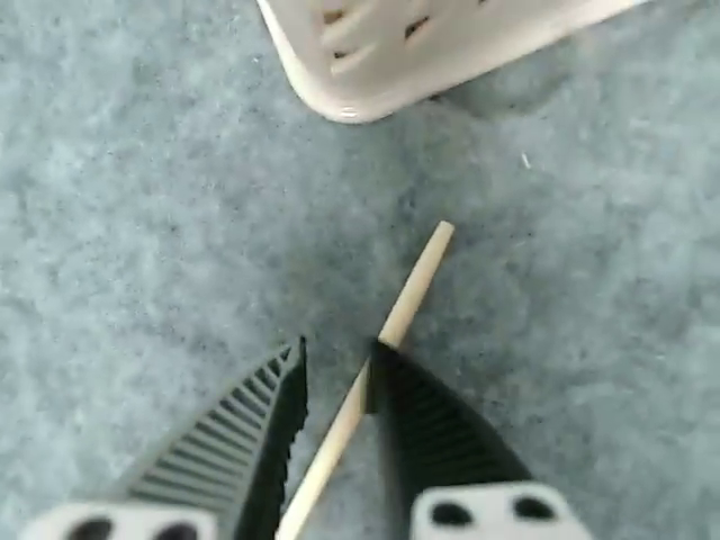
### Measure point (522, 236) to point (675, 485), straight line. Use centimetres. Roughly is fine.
8 cm

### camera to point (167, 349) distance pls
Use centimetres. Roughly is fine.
15 cm

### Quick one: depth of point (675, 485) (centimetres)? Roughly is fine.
14 cm

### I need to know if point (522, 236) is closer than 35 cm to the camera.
yes

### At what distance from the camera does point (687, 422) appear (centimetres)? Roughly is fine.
14 cm

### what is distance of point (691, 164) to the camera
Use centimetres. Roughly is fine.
14 cm

